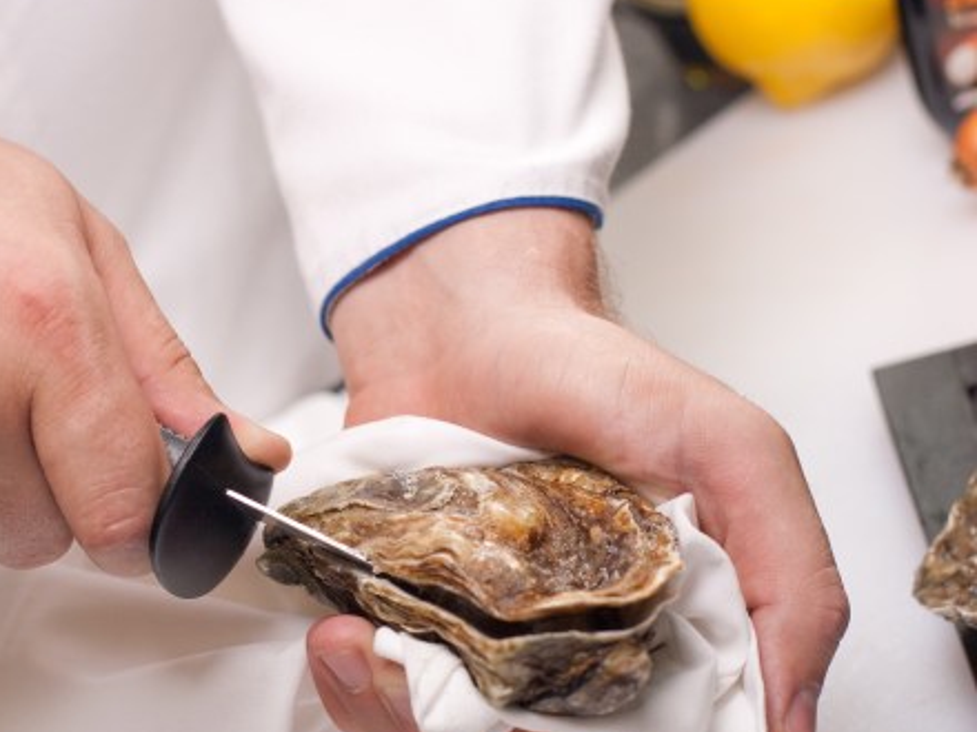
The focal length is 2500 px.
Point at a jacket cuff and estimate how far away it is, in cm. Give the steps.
Position in the image: (442, 227)
Opposite edges: (320, 305), (598, 205)
Apparent size = √((598 − 320)² + (305 − 205)²) = 295 px
Real size ≈ 8.8 cm
Depth = focal length × real size ÷ apparent size = 2500 × 8.8 ÷ 295 = 74.6 cm
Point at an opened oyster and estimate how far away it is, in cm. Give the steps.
Position in the image: (498, 575)
Opposite edges: (267, 526), (653, 611)
Apparent size = √((653 − 267)² + (611 − 526)²) = 395 px
Real size ≈ 9.6 cm
Depth = focal length × real size ÷ apparent size = 2500 × 9.6 ÷ 395 = 60.8 cm
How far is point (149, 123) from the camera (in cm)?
83.5
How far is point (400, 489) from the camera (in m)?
0.646
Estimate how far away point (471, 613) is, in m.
0.599
